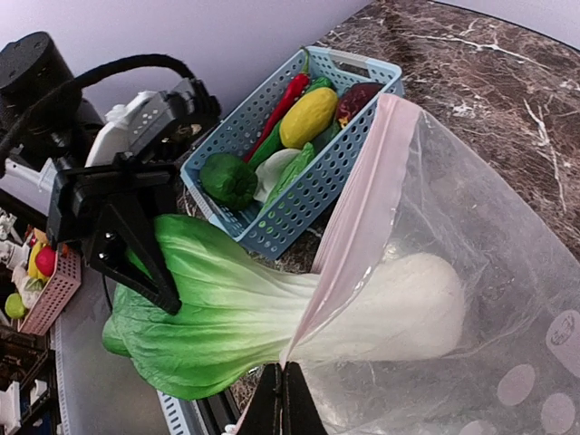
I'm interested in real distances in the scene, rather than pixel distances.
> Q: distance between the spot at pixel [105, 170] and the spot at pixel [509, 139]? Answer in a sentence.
It comes to 413 millimeters.
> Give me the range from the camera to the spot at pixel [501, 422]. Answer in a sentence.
That's 183 millimeters.
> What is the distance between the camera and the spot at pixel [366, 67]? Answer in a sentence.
The spot at pixel [366, 67] sits about 372 millimeters away.
